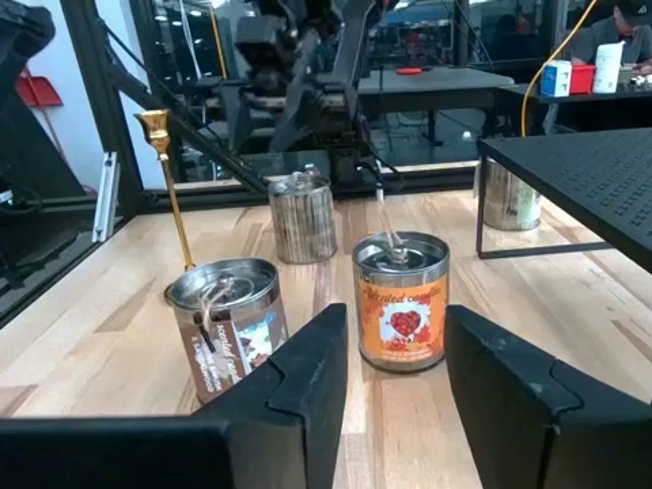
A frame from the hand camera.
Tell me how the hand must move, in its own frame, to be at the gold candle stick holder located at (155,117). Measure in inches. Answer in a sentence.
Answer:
It's 7.9 inches left, 1.0 inches up and 12.9 inches forward.
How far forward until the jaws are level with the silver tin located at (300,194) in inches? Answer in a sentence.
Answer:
That'd be 16.0 inches.
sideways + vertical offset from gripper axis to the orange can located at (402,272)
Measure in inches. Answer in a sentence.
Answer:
To center the orange can located at (402,272) on the tool axis, the gripper moves 0.7 inches right and 2.8 inches down.
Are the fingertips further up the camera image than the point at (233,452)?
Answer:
Yes.
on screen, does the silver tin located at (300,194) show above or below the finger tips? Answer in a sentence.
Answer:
The silver tin located at (300,194) appears above the finger tips in the camera image.
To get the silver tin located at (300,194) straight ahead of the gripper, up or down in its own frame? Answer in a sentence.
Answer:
For pointing at the silver tin located at (300,194), the required vertical shift in the gripper's frame is down.
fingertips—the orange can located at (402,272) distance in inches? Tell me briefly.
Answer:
8.1 inches away.
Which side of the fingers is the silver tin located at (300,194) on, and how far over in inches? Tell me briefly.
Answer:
3.2 inches left, approximately.
